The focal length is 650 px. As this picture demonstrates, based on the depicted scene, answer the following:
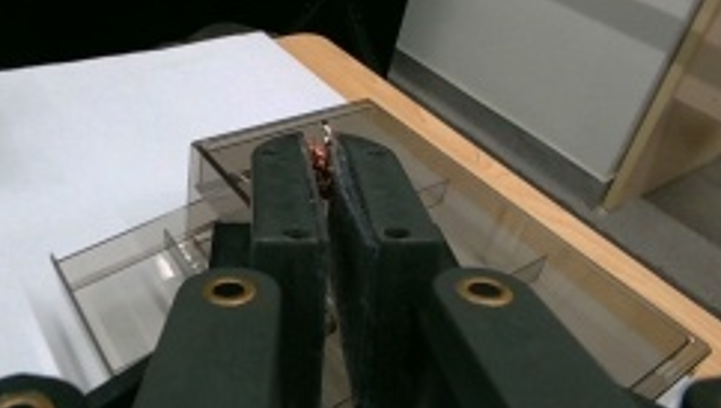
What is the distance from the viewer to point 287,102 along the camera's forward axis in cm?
59.9

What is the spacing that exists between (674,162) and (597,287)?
153.7cm

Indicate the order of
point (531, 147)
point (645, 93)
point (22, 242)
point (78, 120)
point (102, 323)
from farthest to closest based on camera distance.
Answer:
point (531, 147) → point (645, 93) → point (78, 120) → point (22, 242) → point (102, 323)

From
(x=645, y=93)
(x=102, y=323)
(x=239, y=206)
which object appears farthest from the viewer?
(x=645, y=93)

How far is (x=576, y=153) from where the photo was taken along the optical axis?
5.313ft

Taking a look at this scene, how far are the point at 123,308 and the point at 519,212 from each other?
9.17 inches

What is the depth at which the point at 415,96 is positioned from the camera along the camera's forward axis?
187.9cm

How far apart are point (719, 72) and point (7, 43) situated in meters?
1.336

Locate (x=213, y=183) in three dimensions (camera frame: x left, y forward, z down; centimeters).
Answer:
(8.0, 34.5, -1.1)

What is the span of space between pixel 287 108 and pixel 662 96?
1.103m

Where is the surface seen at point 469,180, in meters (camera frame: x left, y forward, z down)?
(-0.059, 0.375, -0.014)

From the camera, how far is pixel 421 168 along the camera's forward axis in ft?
1.281

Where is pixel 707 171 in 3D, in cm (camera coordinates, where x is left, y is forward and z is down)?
(-91.2, 187.6, -9.4)

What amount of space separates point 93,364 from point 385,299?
0.321 m

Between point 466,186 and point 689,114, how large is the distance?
1.403 m

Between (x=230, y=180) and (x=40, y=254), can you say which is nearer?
(x=230, y=180)

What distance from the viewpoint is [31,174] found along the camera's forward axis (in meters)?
0.456

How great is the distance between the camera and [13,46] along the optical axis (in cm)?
102.9

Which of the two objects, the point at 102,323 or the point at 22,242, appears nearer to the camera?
the point at 102,323

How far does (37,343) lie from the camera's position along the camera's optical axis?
0.351m

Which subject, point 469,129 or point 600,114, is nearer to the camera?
point 600,114

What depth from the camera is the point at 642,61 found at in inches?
56.17

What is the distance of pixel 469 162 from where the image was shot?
0.592m
